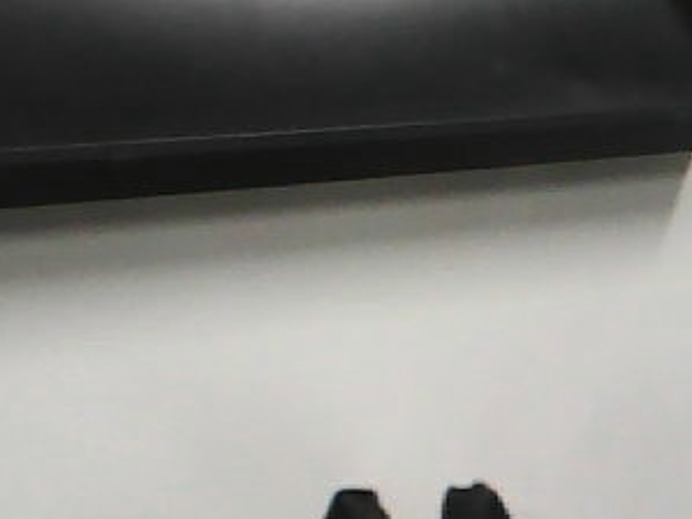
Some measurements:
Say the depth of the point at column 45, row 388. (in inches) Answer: Approx. 19.3 in
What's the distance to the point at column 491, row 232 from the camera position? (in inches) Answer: Approx. 21.9 in
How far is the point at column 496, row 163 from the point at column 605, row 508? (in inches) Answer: Approx. 9.5 in
